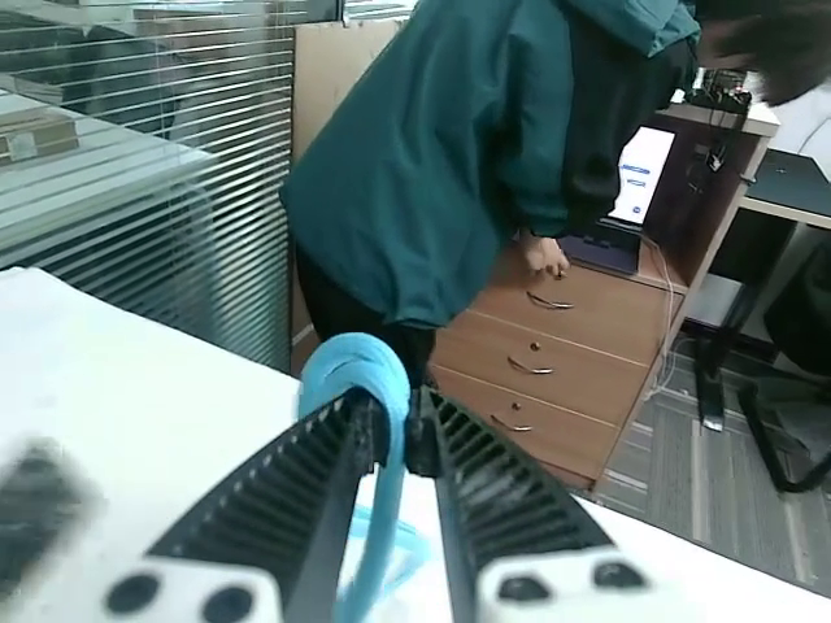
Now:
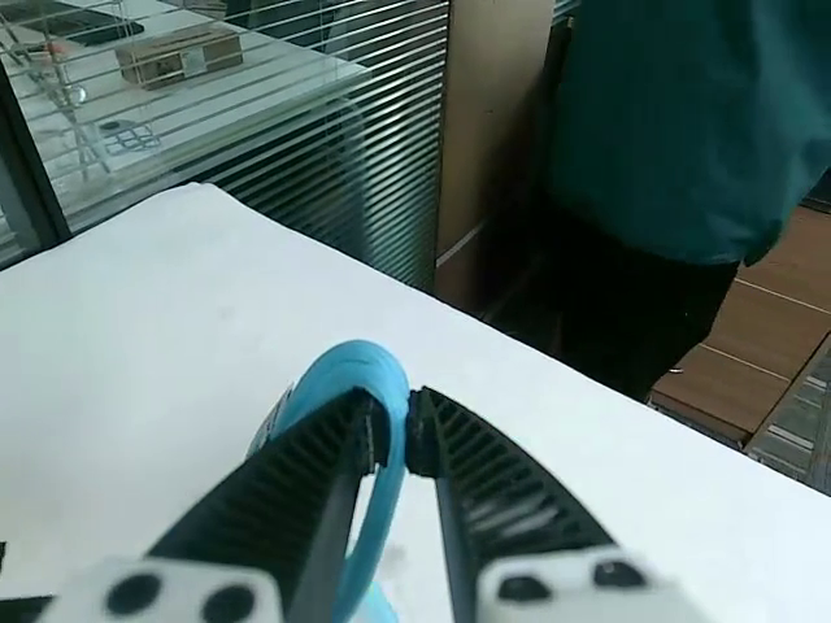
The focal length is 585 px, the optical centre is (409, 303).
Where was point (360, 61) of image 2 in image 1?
[205, 148]
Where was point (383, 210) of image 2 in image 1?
[234, 291]
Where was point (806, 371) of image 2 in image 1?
[632, 418]
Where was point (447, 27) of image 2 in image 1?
[290, 120]
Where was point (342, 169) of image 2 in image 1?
[188, 251]
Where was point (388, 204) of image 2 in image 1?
[240, 284]
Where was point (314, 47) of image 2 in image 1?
[156, 133]
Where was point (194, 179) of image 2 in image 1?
[18, 264]
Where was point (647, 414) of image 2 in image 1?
hidden
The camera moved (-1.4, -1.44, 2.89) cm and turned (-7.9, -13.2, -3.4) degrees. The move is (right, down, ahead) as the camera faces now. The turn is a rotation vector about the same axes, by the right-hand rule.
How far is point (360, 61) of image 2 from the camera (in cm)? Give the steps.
Same point in image 1: (205, 148)
Lens distortion: small
Corrected for the turn = (205, 148) rotated by (7.9, 13.2, 3.4) degrees = (353, 60)
Parallax in x = 353 - 360 = -7 px, too small to triangulate
Depth by eye ≈ 90.2 cm
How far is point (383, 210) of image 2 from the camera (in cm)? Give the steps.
Same point in image 1: (234, 291)
Lens distortion: small
Corrected for the turn = (234, 291) rotated by (7.9, 13.2, 3.4) degrees = (376, 205)
Parallax in x = 376 - 383 = -7 px, too small to triangulate
Depth by eye ≈ 111.4 cm
